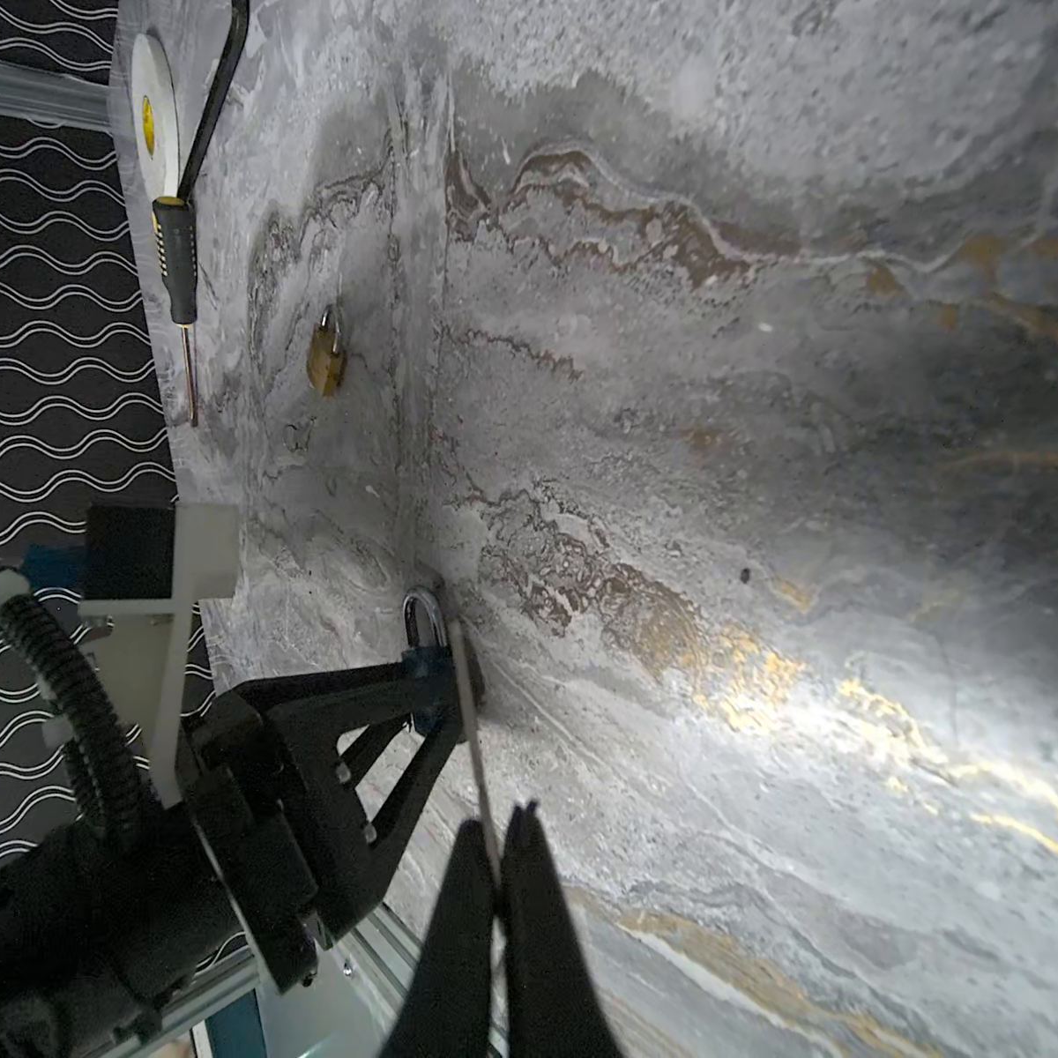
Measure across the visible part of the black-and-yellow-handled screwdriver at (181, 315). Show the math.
Actual size ≈ 20.8 cm
Endpoints: (172, 196), (190, 423)
Apparent size = √((190 − 172)² + (423 − 196)²) = 228 px
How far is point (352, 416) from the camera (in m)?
0.301
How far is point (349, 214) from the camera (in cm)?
26.9
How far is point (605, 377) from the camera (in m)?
0.167
